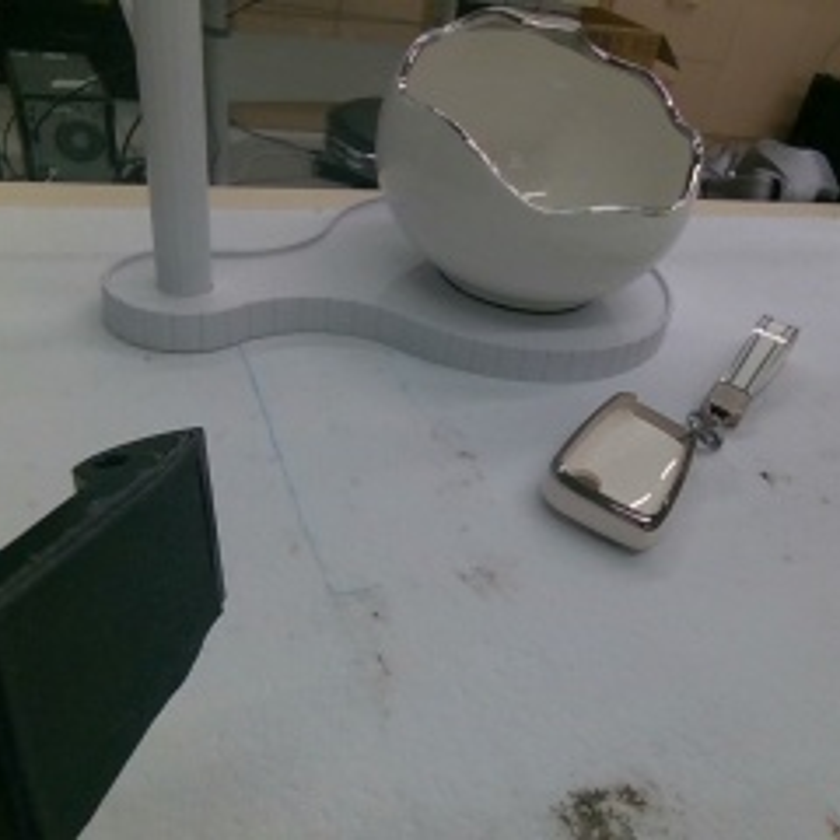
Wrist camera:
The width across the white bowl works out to 125 millimeters.
